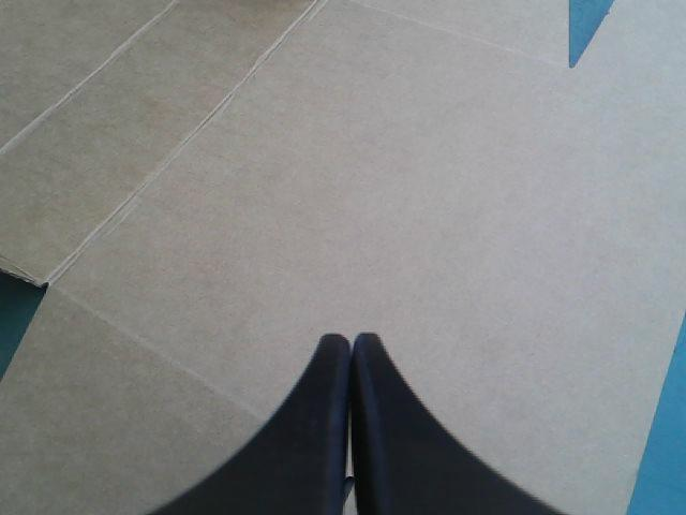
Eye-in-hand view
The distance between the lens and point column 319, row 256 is 28.0 cm.
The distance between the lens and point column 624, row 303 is 26.4 cm.
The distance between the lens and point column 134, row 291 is 27.1 cm.
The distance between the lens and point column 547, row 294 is 26.7 cm.
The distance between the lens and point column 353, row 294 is 26.9 cm.
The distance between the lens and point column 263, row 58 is 36.1 cm.
